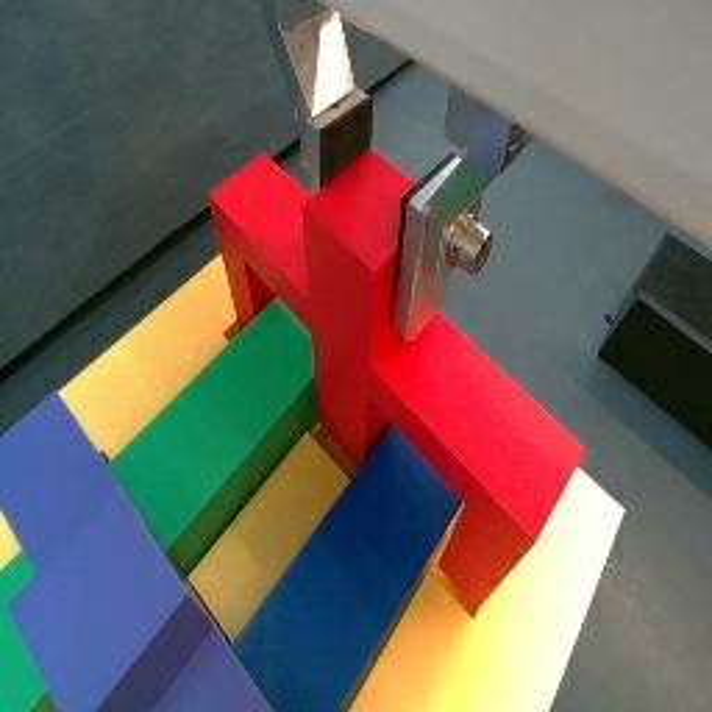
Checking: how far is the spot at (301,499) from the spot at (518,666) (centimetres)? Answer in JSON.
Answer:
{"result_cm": 10.2}
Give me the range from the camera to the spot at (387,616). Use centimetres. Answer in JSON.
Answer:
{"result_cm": 15.0}
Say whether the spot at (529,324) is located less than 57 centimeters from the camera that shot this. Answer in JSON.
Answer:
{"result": true}
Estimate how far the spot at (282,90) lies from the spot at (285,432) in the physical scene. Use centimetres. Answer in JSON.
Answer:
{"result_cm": 26.5}
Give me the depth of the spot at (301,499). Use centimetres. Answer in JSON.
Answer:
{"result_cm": 19.4}
